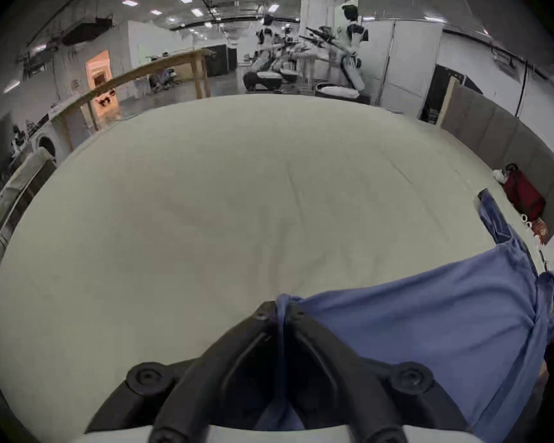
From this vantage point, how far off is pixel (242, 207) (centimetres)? 19.6 centimetres
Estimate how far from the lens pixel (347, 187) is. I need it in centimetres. 22.8 centimetres
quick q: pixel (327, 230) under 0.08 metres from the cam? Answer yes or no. no
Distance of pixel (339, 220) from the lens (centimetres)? 18.8 centimetres
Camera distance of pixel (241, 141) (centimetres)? 30.7 centimetres
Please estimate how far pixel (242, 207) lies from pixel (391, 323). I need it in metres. 0.177 metres
